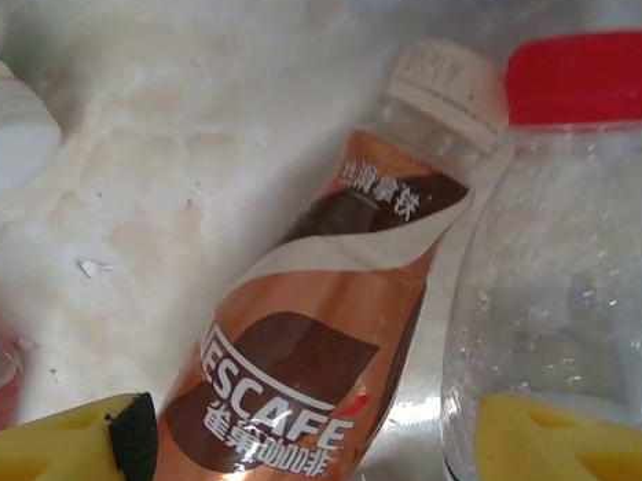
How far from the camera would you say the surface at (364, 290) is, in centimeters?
13.3 centimeters.
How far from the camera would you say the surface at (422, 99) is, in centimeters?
13.0 centimeters.
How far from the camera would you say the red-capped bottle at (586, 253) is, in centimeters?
14.0 centimeters.
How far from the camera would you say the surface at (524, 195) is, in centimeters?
13.0 centimeters.
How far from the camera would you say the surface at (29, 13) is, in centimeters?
19.0 centimeters.
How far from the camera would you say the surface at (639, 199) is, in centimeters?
14.4 centimeters.
